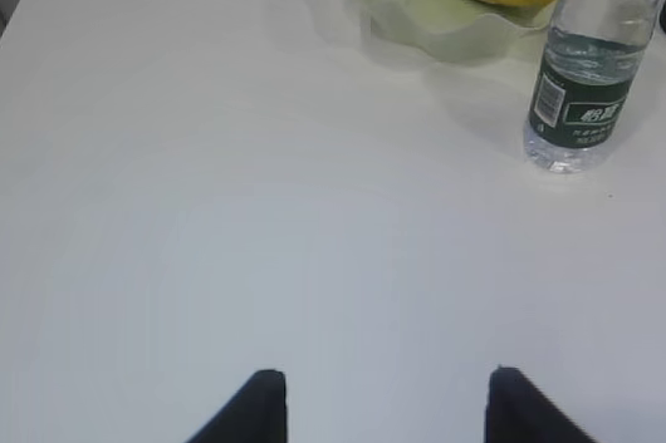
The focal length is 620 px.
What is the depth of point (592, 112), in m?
0.398
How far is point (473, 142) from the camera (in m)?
0.473
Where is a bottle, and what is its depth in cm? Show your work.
Pixel: (605, 16)
Opposite edges: (543, 55), (633, 78)
Apparent size = √((633 - 543)² + (78 - 55)²) = 93 px
True size ≈ 5.6 cm
Distance from the camera = focal length × true size / apparent size = 620 × 5.6 / 93 = 37.3 cm
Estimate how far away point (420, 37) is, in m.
0.524
